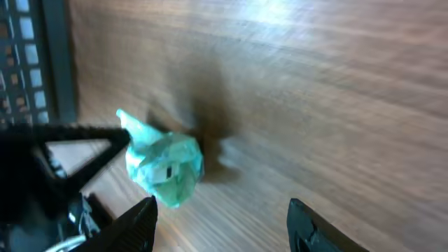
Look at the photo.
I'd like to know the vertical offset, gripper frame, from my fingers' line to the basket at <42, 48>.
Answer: up: 0.035 m
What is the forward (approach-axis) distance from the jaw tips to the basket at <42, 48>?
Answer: 0.286 m
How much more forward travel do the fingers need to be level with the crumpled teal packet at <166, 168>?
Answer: 0.088 m
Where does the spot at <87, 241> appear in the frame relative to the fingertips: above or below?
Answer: below
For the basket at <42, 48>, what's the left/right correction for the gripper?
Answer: left: 0.276 m
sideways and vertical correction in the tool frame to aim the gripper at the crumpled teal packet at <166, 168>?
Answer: left: 0.048 m and down: 0.042 m
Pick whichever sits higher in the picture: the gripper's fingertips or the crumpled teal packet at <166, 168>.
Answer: the crumpled teal packet at <166, 168>
